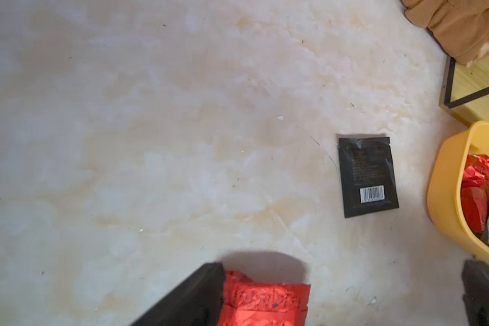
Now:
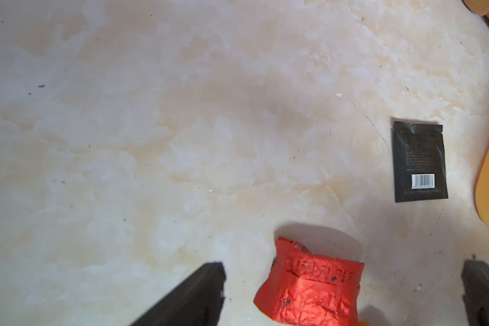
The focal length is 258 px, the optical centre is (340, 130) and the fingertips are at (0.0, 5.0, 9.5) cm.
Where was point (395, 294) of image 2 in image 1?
[349, 310]
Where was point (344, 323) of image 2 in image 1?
out of view
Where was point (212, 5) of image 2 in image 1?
[139, 41]
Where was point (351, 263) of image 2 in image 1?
[294, 287]
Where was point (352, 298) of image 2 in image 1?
[298, 322]
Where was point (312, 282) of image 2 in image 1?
[251, 312]
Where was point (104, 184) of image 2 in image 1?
[17, 238]
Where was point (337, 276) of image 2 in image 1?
[279, 303]
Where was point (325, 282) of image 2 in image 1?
[265, 310]
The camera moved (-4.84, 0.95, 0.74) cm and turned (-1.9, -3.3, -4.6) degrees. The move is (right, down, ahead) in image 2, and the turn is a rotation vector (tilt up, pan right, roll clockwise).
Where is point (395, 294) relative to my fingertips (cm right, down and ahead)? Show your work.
Match in image 1: (349, 310)
Lens distortion: small
With the camera's turn undone = (349, 310) rotated by (1.9, 3.3, 4.6) degrees = (350, 299)
Shift in x = 350 - 395 = -45 px
Pixels from centre = 350 - 340 = 10 px
Depth = (focal length * move right - pixels from centre * move ahead) / shift = (258 * (-4.84) - 10 * 0.74) / (-45) = (-1248.72 - 7.4) / (-45) = -1256.12 / (-45) = 27.9 cm
Right of the camera ~ 6.0 cm
Down from the camera ~ 16.7 cm
From the fingertips = (right, down, depth) - fingertips = (6.0, 16.7, 27.9) - (0.0, 5.0, 9.5) = (6.0, 11.7, 18.4) cm
Between the fingers? no
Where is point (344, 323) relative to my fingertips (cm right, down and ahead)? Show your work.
Match in image 1: out of view, so can't triangulate
Estimated depth ~ 21.9 cm
Right of the camera ~ 0.3 cm
Down from the camera ~ 15.5 cm
From the fingertips = (right, down, depth) - fingertips = (0.3, 15.5, 21.9) - (0.0, 5.0, 9.5) = (0.3, 10.5, 12.4) cm
Between the fingers? no
